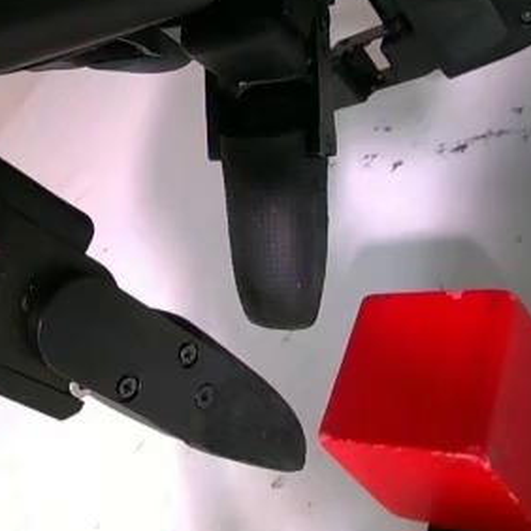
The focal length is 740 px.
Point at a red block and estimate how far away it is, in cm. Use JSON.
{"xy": [452, 413], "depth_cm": 17.8}
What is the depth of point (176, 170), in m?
0.401
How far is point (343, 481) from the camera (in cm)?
23.6
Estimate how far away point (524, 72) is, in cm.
30.8
